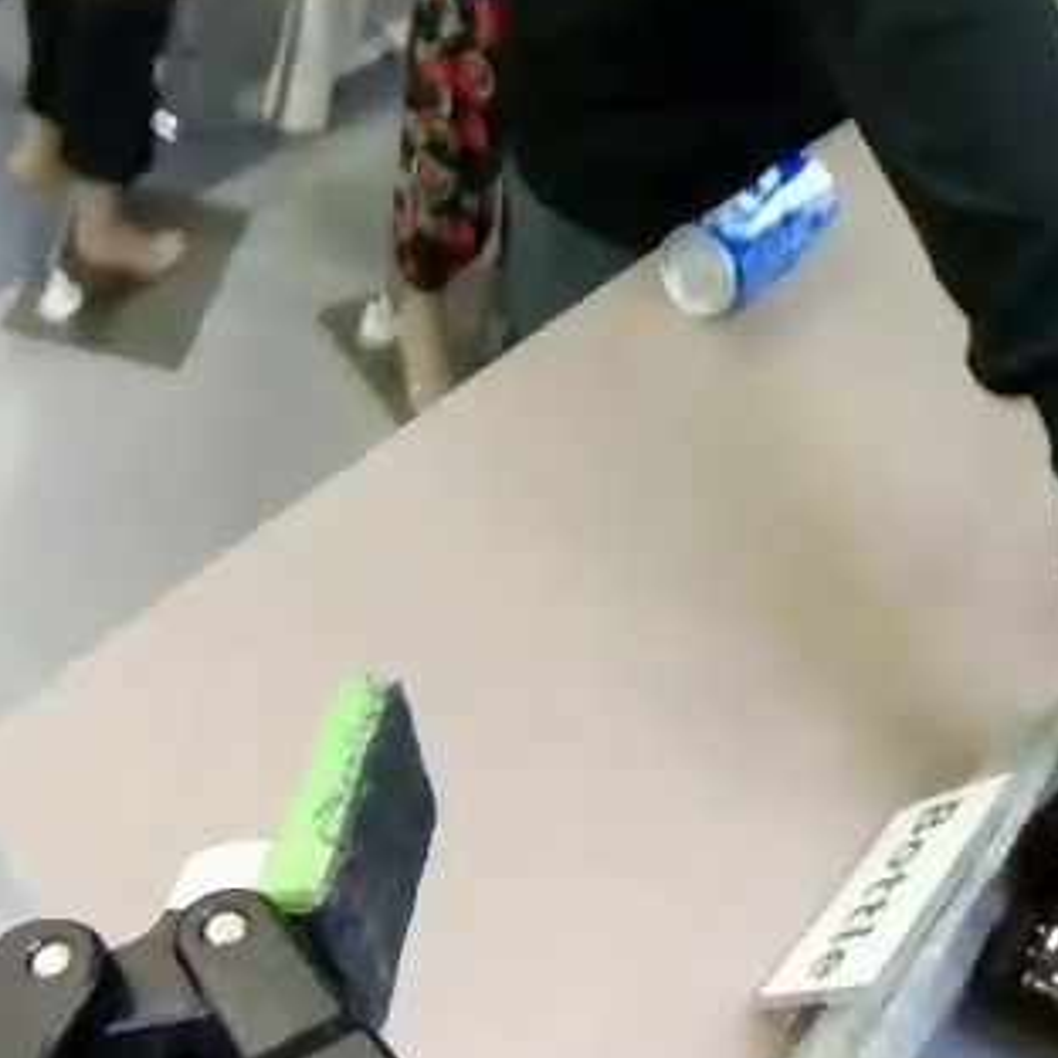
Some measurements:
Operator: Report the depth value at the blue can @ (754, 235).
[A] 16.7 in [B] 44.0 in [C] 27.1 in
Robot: [C] 27.1 in
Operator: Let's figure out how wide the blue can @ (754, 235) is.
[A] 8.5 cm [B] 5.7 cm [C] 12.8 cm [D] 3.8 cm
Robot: [B] 5.7 cm
